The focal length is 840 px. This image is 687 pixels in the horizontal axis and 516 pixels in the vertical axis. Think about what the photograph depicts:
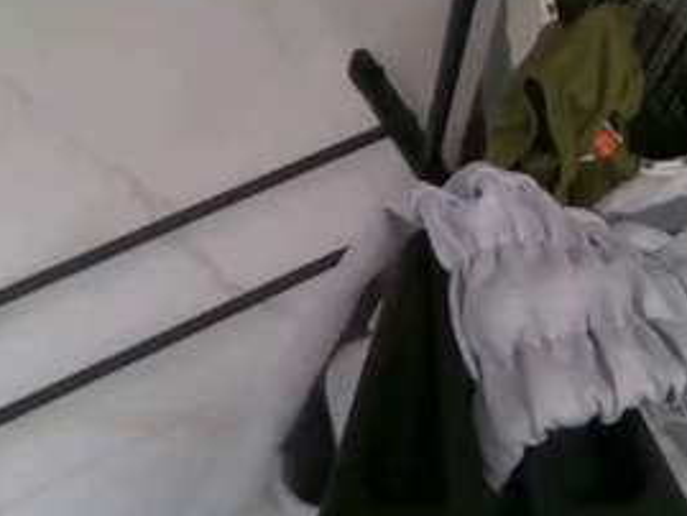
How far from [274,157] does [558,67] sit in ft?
1.891

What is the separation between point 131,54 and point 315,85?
26.7 cm

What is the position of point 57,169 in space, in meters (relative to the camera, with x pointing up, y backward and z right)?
(0.117, -1.131, -0.378)

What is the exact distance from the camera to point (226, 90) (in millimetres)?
1193

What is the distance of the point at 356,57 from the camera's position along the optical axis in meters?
1.181

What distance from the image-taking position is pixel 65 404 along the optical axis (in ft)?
3.263

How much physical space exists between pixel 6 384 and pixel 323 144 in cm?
50.5

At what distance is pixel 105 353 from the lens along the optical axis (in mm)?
1023

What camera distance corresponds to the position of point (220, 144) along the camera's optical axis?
1.154m

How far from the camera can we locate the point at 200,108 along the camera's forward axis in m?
1.179

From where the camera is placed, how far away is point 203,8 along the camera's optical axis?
49.27 inches

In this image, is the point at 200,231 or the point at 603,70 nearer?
the point at 603,70

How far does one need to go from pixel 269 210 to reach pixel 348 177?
11.7 centimetres

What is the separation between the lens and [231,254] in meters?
1.083

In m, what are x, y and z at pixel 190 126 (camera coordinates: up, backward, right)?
(0.181, -1.164, -0.209)

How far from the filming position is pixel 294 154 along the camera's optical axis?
1151mm

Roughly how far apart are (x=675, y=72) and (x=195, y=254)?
0.676 m

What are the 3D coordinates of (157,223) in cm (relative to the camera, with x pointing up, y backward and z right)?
(4.4, -109.5, -23.9)

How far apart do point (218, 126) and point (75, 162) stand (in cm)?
19.6
